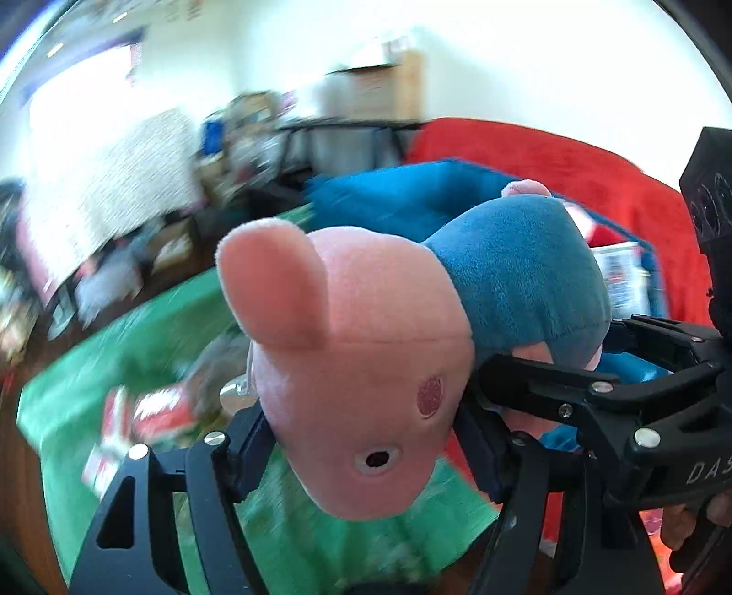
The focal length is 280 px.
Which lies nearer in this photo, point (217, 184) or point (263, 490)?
point (263, 490)

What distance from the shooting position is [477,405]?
9.1cm

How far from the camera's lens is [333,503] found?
0.302 ft

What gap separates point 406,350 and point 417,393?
0.049ft

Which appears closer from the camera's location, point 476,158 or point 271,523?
point 271,523

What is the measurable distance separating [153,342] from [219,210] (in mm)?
1536

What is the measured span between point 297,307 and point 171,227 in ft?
7.057

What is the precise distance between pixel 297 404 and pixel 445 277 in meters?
0.060

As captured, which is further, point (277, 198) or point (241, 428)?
point (277, 198)

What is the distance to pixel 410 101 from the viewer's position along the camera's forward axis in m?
0.871

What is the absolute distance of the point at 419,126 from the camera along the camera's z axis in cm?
87.8

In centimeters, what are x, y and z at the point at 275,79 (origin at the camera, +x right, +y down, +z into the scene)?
(-65.4, -167.3, 149.9)

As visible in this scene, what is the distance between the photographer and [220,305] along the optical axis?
62.8 centimetres

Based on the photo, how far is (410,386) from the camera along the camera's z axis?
7.8cm

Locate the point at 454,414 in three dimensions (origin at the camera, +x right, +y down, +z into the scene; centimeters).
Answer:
(3.2, 3.8, 9.3)

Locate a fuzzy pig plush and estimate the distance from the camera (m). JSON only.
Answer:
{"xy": [366, 366], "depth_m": 0.074}

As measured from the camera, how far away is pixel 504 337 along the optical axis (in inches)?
3.42

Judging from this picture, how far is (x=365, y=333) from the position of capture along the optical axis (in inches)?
2.85

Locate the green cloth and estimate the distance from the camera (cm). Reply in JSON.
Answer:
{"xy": [137, 339], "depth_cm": 50.5}
